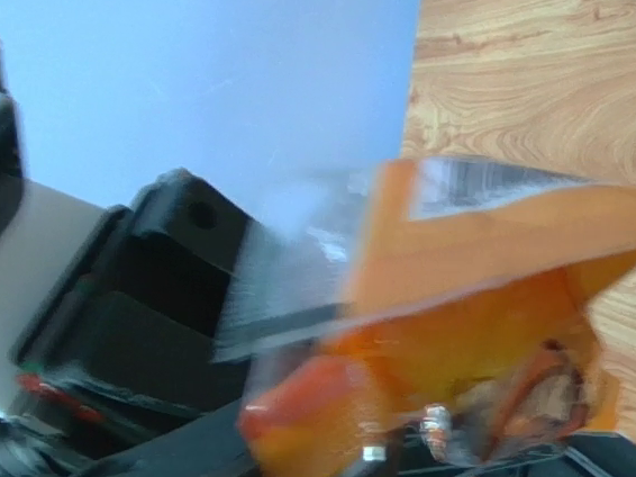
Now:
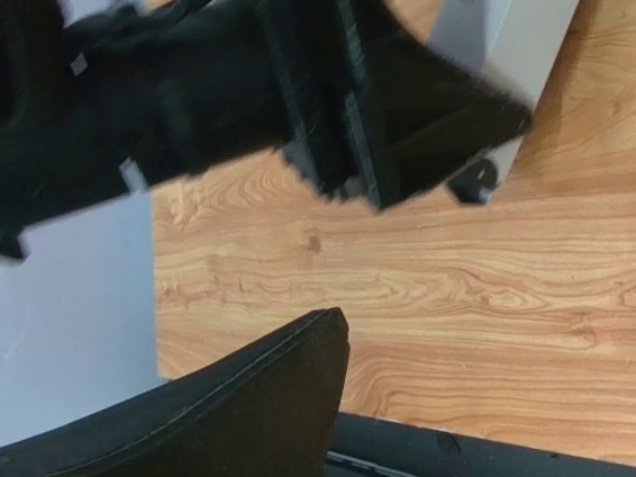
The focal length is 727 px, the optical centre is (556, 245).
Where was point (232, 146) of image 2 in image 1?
moved
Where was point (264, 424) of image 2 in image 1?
on the gripper
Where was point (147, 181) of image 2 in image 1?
moved
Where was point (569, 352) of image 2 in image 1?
out of view
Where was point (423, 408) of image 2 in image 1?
out of view
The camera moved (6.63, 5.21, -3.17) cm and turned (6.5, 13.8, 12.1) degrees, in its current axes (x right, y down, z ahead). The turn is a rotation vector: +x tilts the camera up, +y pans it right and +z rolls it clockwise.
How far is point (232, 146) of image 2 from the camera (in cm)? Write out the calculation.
In image 1: it moved, so can't triangulate
Depth by eye ~ 25.7 cm
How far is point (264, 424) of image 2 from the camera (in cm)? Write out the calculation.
In image 1: it moves with the camera, so can't triangulate
Depth by eye ~ 11.0 cm
